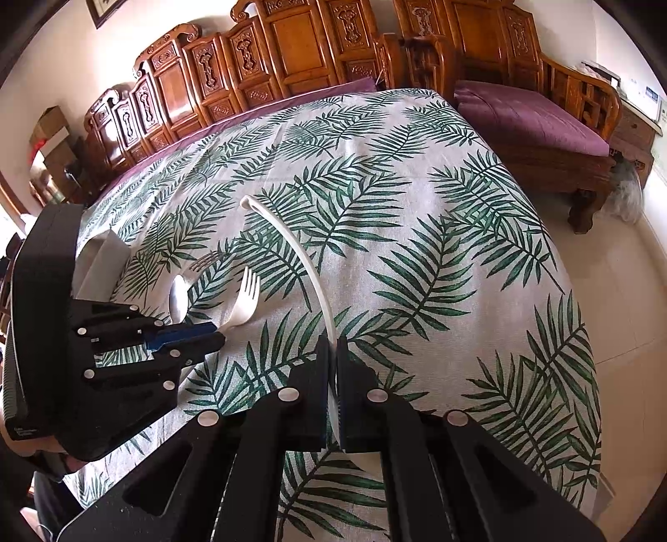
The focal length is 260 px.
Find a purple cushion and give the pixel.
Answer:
[533, 117]

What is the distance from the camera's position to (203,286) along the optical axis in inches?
8.97

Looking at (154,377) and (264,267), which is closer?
(154,377)

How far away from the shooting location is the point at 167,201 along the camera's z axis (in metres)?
0.369

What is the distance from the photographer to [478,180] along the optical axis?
0.732 ft

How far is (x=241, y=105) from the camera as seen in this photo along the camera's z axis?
0.972 metres

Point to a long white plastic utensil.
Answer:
(313, 274)

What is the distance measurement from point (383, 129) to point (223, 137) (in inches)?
14.44

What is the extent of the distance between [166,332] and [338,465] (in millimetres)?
145

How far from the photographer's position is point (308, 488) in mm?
117

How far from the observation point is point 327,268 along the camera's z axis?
0.670 ft

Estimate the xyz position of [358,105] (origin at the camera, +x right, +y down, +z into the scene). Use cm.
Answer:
(4.9, -33.2, 40.0)

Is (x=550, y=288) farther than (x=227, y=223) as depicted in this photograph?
No

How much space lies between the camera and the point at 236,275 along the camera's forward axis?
224mm

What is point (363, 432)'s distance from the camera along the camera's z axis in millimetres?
68

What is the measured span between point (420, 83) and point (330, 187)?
664 mm

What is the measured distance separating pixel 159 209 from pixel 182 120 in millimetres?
1116

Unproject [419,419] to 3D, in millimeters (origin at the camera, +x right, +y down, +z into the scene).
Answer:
(27, 42, 68)

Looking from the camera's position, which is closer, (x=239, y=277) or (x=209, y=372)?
(x=209, y=372)
